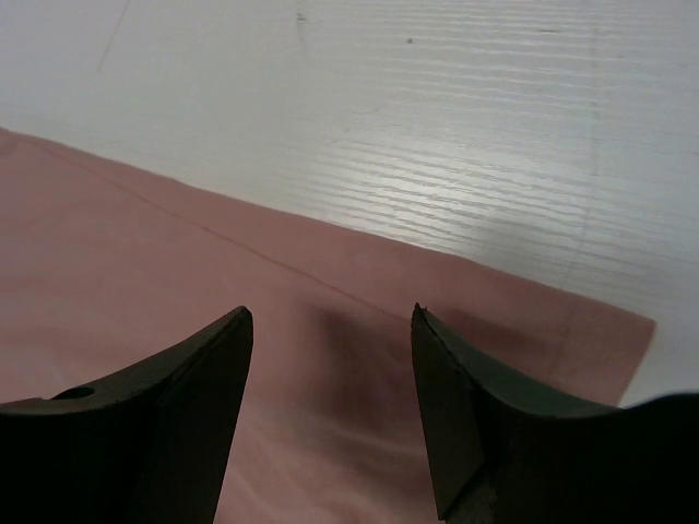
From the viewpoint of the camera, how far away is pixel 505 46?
16.6 centimetres

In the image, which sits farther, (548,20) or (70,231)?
(70,231)

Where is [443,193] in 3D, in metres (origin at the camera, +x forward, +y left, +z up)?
(0.176, -0.039, 0.031)

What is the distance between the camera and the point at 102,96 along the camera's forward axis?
228mm

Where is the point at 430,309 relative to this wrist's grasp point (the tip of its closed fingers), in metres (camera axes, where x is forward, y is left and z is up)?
(0.030, -0.040, -0.001)

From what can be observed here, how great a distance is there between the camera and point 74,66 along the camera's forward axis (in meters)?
0.233

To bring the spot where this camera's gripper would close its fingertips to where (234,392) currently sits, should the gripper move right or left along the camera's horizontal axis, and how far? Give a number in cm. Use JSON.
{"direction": "left", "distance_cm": 2.8}

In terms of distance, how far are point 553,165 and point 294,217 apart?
0.360ft

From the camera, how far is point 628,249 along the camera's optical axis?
0.156 meters

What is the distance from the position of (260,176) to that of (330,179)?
0.035m

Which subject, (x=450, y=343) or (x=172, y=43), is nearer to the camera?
(x=450, y=343)

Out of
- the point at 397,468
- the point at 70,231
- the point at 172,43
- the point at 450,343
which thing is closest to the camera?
the point at 450,343

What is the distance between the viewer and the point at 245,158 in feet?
0.668

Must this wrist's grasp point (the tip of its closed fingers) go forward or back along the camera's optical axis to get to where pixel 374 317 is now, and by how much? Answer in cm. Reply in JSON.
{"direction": "forward", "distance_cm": 3.8}

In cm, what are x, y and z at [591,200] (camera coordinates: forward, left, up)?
(15.9, -9.1, 2.6)

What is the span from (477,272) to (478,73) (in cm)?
7.9

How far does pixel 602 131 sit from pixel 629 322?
0.235 ft

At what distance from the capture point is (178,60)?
8.36 inches

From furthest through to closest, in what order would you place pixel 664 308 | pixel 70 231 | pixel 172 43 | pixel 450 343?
pixel 70 231 → pixel 172 43 → pixel 664 308 → pixel 450 343

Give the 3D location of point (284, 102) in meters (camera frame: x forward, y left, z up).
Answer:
(0.196, 0.030, 0.076)

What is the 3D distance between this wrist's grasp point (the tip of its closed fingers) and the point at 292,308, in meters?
0.054

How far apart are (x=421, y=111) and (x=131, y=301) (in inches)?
6.92

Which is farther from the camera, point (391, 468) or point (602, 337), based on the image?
point (391, 468)

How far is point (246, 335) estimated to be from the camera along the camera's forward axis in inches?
5.42

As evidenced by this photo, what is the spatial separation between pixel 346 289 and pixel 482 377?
0.109 meters

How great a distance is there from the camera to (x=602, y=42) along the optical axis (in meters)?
0.156

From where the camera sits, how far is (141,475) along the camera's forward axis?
0.070 m
